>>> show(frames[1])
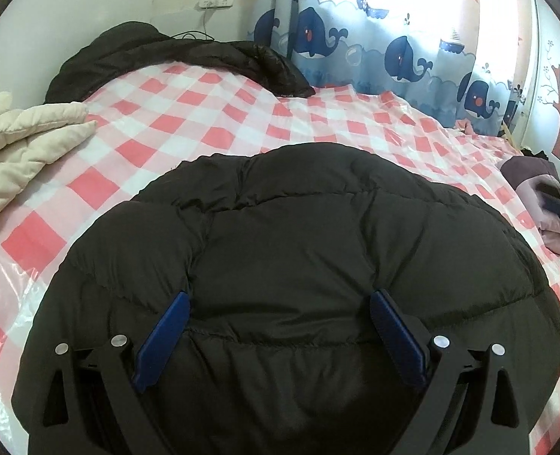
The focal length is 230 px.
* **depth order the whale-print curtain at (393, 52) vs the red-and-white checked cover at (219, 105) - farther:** The whale-print curtain
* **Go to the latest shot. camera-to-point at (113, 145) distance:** 267 millimeters
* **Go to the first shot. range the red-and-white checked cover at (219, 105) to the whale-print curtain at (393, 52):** 784 millimeters
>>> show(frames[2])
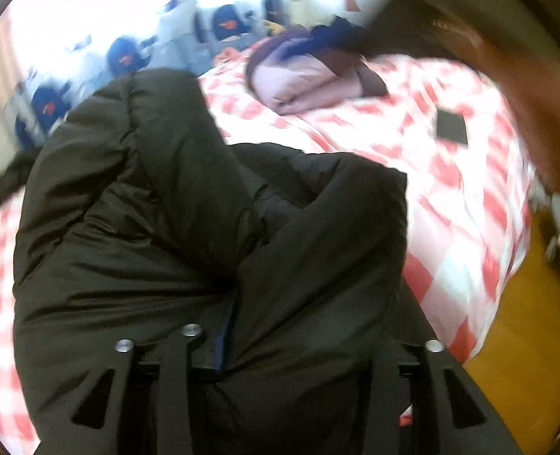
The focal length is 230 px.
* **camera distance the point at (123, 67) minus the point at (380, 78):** 210 millimeters
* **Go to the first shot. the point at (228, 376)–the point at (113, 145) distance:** 344 millimeters
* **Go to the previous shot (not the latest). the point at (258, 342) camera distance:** 104 millimeters
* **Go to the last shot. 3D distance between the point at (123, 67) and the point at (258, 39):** 733 millimeters
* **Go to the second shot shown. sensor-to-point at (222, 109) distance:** 463 millimeters
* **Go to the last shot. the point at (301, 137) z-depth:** 322 millimeters
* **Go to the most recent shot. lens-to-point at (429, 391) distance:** 42 millimeters
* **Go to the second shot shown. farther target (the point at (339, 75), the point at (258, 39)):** The point at (258, 39)
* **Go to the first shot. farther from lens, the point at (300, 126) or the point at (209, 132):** The point at (300, 126)
